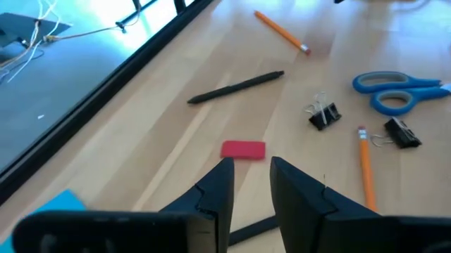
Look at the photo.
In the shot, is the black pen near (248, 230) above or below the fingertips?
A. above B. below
B. below
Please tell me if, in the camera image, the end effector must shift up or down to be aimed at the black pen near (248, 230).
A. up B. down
B. down
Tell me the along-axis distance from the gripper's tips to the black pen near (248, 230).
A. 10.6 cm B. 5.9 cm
B. 5.9 cm
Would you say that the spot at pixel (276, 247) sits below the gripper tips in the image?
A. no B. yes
B. yes
